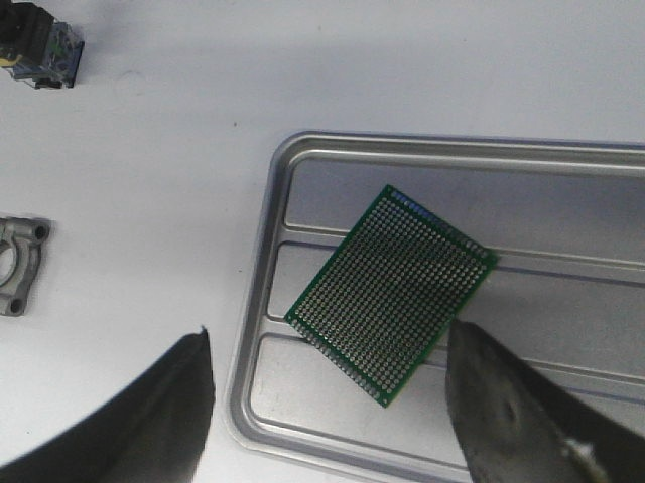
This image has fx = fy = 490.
Q1. i need the depth for the tray at 301,160
Give it in cm. Just the number.
A1. 25.1

Q2. Checking: how far is the board at 392,293 from my camera right now, in cm? Just the number.
A2. 22.2

Q3. How far is the board at 392,293 from the surface at 314,405, in cm? Just the number.
A3. 6.0

Q4. How far does the camera sit from the surface at 249,464, in cm? Just the number.
A4. 22.2

